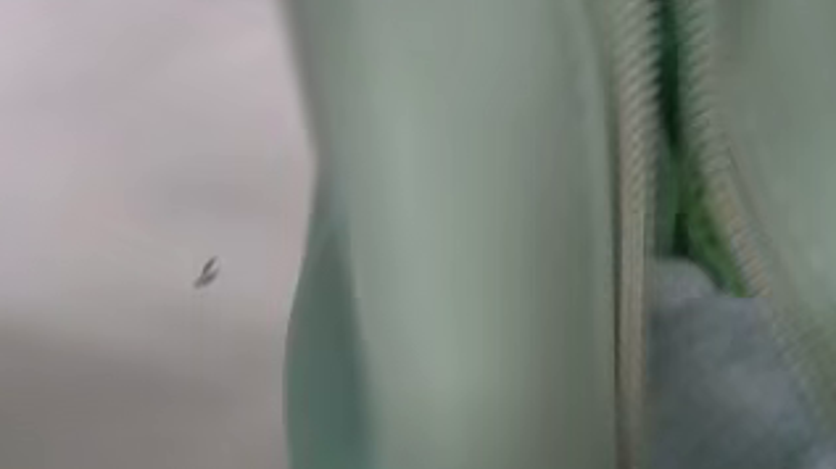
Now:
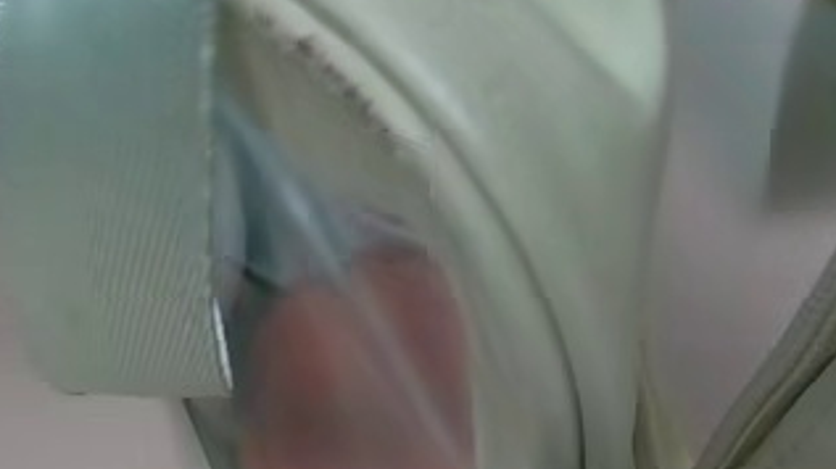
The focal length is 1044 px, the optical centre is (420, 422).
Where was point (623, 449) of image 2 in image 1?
moved
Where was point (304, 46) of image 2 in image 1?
moved
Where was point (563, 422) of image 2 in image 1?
moved
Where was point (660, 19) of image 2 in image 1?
moved
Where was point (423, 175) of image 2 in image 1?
moved
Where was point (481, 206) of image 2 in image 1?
moved
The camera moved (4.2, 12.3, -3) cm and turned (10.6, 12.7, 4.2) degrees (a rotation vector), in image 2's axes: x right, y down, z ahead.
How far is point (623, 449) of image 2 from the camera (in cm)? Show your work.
Match in image 1: it moved, so can't triangulate
Depth by eye: about 7.9 cm
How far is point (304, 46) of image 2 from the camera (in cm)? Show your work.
Match in image 1: it moved, so can't triangulate
Depth by eye: about 7.4 cm
